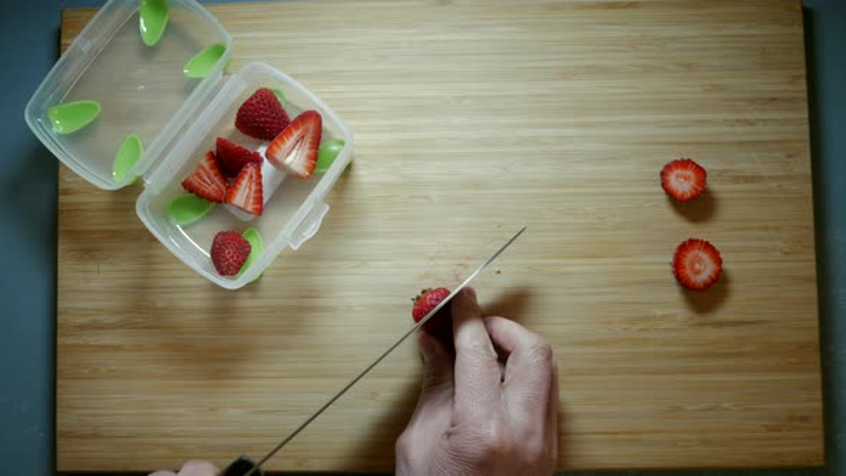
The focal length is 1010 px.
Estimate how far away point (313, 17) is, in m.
0.523
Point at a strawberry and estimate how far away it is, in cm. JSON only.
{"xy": [297, 145], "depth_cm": 50.3}
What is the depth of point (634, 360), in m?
0.517
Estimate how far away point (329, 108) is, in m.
0.515
